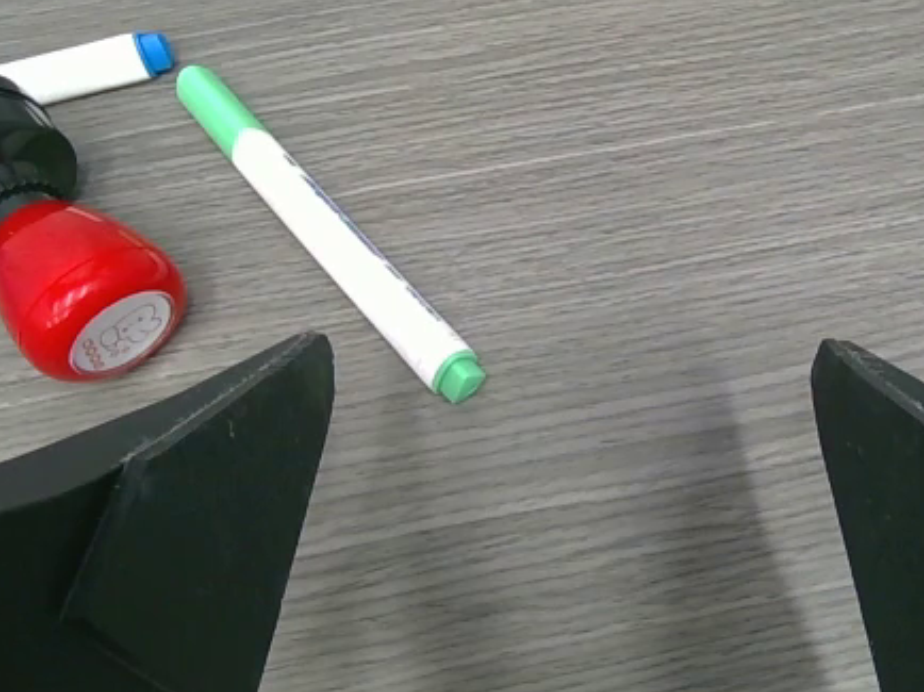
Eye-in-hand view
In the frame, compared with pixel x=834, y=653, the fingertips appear higher.
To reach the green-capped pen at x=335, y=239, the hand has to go left.
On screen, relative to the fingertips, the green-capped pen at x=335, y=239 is higher.
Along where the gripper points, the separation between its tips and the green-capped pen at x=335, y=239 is 2.1 in.
